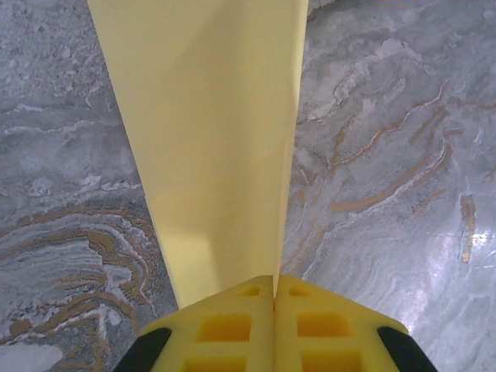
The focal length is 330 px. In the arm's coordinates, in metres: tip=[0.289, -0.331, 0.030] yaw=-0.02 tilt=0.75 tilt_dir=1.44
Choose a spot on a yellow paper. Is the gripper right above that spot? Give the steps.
Yellow paper: pixel (202, 44)
Where the gripper would land: (268, 292)
Error right in the picture ~ -0.025 m
Error up in the picture ~ 0.086 m
Picture right, in the arm's axes = (cos(yaw), sin(yaw)) = (cos(-0.02), sin(-0.02)) = (1.000, -0.020)
Picture up, in the arm's axes = (-sin(yaw), cos(yaw)) = (0.020, 1.000)
Move = error right * picture right + error up * picture up = -0.025 * (1.000, -0.020) + 0.086 * (0.020, 1.000) = (-0.023, 0.086) m
Target = tip + move = (0.289, -0.331) + (-0.023, 0.086) = (0.266, -0.245) m
Length of the move = sqrt((-0.023)**2 + 0.086**2) = 0.089 m
Lined up (within 0.02 m)? 0.089 >= 0.02, so no
